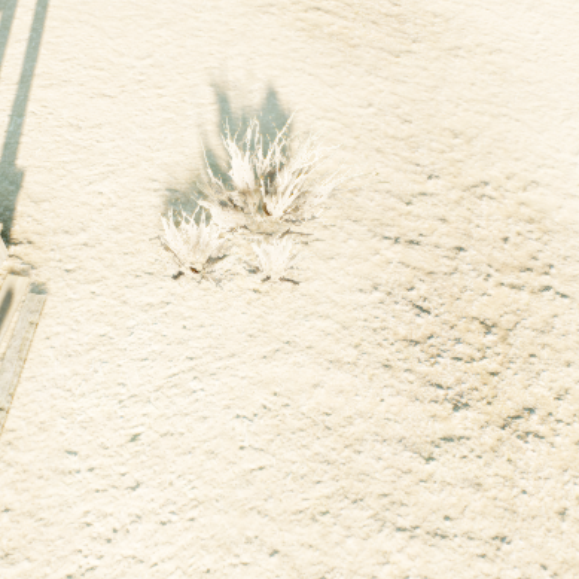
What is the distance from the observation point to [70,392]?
177 inches

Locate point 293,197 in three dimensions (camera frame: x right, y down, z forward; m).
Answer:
(0.01, -1.12, 6.06)

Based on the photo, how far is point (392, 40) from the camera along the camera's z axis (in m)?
9.71

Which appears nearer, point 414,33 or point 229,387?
point 229,387

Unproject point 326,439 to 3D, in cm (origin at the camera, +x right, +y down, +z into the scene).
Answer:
(36, 158, 496)

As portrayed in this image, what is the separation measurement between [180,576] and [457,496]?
2885 mm

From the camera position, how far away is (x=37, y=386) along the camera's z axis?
4.45 meters

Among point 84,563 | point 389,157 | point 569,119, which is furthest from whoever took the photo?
point 569,119

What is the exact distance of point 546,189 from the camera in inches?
324

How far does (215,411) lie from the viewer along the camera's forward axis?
4803 millimetres

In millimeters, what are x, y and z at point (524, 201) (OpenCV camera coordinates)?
(3500, -1299, 7943)

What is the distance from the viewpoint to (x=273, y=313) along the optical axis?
5.66 m

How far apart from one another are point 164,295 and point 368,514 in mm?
3168

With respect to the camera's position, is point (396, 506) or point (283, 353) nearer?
point (396, 506)

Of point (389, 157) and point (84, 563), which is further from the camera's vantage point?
point (389, 157)

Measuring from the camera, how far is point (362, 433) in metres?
5.11

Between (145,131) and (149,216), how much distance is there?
5.22 feet

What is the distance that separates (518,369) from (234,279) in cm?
360

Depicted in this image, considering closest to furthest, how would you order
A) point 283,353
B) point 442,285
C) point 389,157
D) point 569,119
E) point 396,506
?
1. point 396,506
2. point 283,353
3. point 442,285
4. point 389,157
5. point 569,119

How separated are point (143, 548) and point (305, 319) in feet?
9.88

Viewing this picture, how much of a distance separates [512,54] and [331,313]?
7.70 meters

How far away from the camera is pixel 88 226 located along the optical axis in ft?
18.6

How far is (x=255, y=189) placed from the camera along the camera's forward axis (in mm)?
6261
